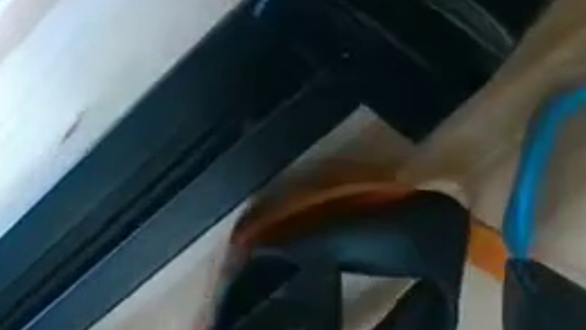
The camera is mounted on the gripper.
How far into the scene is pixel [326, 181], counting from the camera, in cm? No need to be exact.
12
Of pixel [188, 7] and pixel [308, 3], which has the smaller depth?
pixel [308, 3]
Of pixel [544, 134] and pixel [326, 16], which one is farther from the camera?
pixel [544, 134]
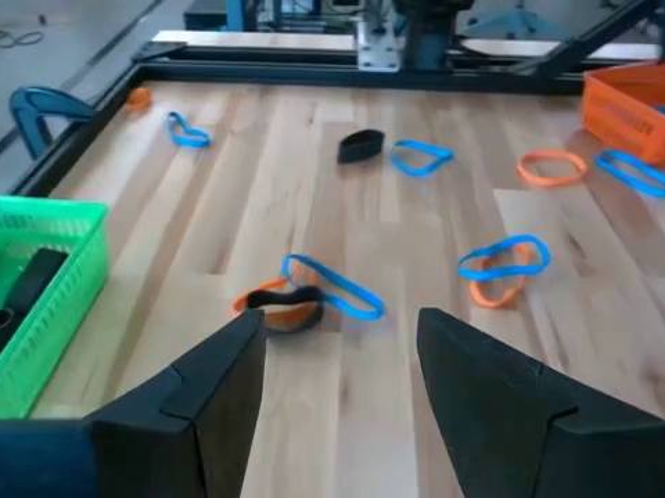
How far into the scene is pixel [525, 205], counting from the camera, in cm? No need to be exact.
41
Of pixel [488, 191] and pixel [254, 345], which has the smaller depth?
pixel [254, 345]
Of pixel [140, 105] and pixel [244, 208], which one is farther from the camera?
pixel [140, 105]
